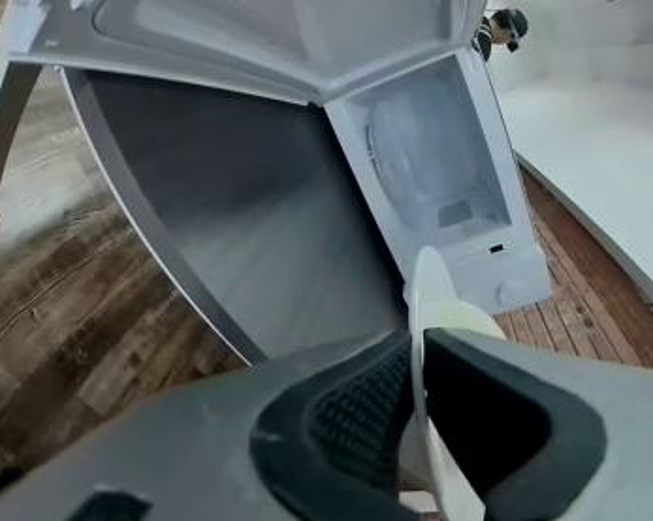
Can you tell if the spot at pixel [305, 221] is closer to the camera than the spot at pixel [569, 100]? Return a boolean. True
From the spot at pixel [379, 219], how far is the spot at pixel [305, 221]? 17.1 cm
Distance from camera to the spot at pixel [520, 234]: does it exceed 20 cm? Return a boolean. True
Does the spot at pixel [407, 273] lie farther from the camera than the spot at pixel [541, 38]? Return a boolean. False
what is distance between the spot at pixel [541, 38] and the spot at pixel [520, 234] 520.7 cm
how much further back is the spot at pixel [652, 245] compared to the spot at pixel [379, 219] 14.9 cm
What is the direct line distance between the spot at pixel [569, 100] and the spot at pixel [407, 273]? 318.1 cm
